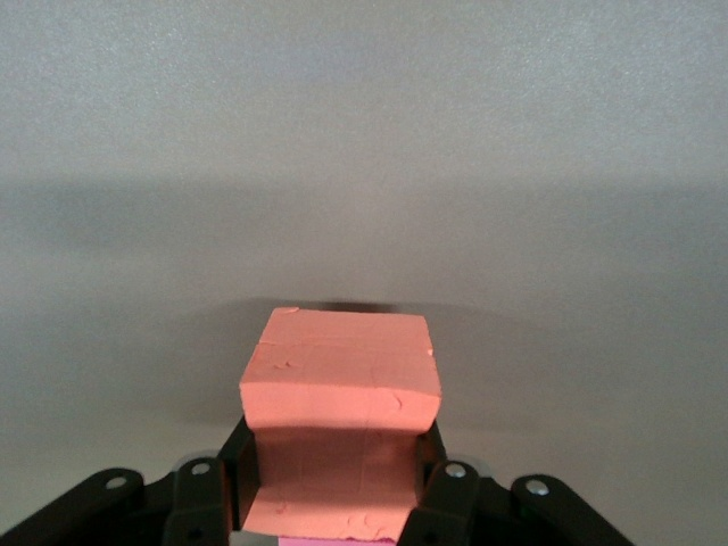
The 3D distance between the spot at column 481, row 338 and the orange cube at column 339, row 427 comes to 4 inches.
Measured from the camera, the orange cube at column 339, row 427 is 5 inches away.
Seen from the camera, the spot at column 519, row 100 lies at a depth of 7 inches.
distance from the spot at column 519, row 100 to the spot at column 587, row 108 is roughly 1 inch
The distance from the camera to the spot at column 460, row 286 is 8 inches.
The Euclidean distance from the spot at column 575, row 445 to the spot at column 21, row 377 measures 11 inches.
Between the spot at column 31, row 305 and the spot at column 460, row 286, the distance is 8 inches.
